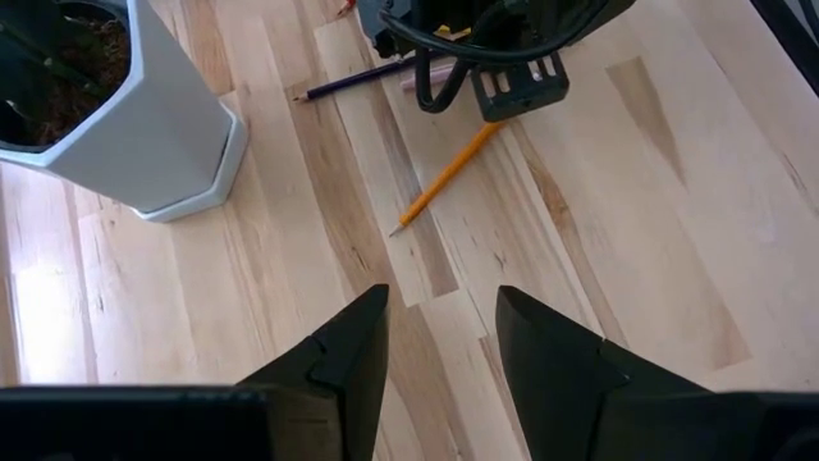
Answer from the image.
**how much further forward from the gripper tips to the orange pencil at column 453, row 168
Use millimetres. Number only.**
252

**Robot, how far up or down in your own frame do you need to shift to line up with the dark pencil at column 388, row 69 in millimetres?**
up by 68

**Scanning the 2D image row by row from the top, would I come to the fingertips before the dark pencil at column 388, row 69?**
no

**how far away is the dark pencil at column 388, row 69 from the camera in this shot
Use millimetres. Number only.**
378

